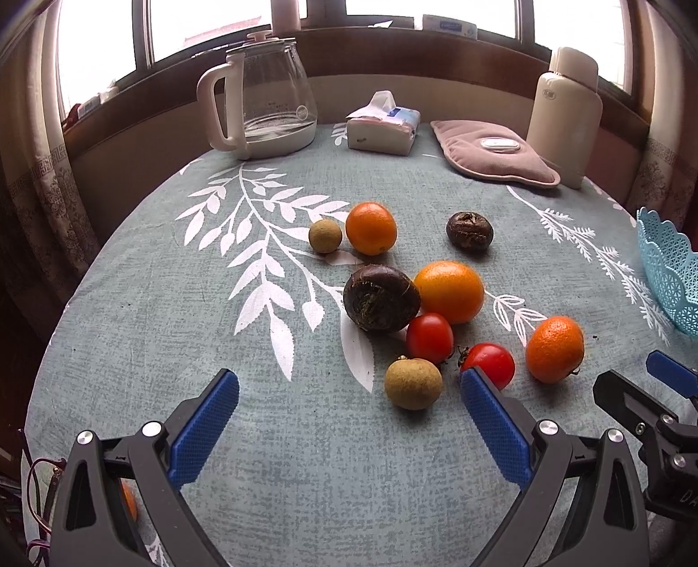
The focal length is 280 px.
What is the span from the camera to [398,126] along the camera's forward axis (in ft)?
1.08

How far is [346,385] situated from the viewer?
13.6 cm

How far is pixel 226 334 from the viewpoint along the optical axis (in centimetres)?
15.9

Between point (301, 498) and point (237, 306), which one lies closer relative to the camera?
point (301, 498)

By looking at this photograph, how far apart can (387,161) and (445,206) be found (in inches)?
4.57

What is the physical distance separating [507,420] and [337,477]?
7.7cm

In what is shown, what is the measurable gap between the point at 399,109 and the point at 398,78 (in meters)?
0.17

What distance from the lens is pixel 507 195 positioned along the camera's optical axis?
27.1 centimetres

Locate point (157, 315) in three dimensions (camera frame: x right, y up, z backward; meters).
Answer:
(-0.140, -0.022, -0.166)

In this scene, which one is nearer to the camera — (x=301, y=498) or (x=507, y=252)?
(x=301, y=498)

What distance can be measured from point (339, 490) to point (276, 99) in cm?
46.0

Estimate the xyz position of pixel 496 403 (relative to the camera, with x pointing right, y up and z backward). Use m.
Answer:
(0.051, -0.041, -0.079)

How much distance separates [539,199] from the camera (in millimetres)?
269

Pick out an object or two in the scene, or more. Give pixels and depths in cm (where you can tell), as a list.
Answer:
- tan round longan [412,383]: 11.4 cm
- pink padded hot-water bag [491,152]
- tissue pack [383,125]: 33.4 cm
- white handle [234,106]: 31.3 cm
- cream thermos flask [565,116]
- smaller orange [371,228]: 19.1 cm

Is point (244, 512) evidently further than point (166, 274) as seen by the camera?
No

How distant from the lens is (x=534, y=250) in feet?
0.69

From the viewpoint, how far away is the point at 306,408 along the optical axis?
127mm

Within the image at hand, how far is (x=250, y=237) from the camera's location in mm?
227
